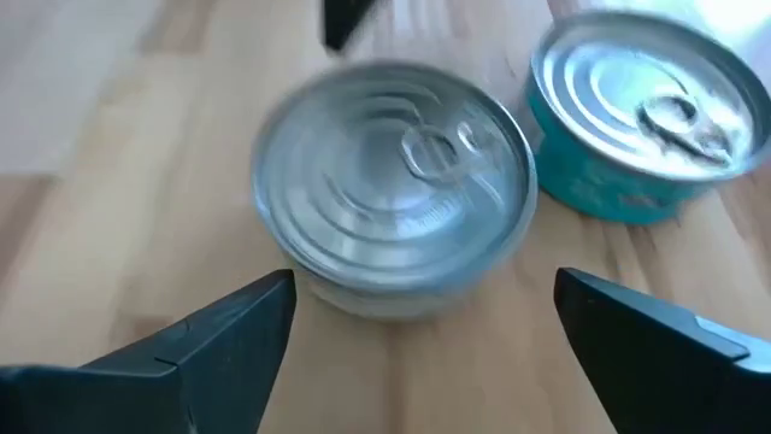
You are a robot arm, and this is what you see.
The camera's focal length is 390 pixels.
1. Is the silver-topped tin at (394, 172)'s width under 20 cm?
yes
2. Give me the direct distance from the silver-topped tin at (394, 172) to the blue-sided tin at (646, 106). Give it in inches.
roughly 3.7 in
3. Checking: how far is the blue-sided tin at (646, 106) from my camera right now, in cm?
roughly 13.8 cm
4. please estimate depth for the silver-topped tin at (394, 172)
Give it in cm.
roughly 11.9 cm
